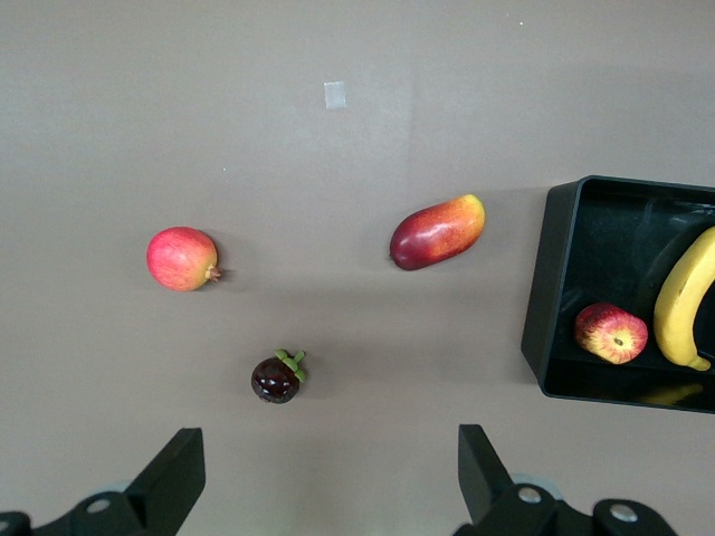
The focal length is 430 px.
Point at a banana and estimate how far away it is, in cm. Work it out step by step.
Location: (684, 302)
Endpoints: (679, 364), (687, 249)
Size in pixels = √((687 − 679)² + (364 − 249)²) = 115 px
True size ≈ 14.4 cm
Depth = focal length × true size ÷ size in pixels = 430 × 14.4 ÷ 115 = 53.8 cm
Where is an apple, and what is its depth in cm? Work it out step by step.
Location: (610, 334)
Endpoints: (598, 355), (623, 309)
Size in pixels = √((623 − 598)² + (355 − 309)²) = 52 px
True size ≈ 6.1 cm
Depth = focal length × true size ÷ size in pixels = 430 × 6.1 ÷ 52 = 50.4 cm
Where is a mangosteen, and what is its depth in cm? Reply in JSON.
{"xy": [277, 377], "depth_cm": 53.7}
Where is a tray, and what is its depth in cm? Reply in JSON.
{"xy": [553, 290], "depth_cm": 46.8}
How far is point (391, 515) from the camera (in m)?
0.626
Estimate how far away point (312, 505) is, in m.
0.627
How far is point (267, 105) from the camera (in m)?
0.519
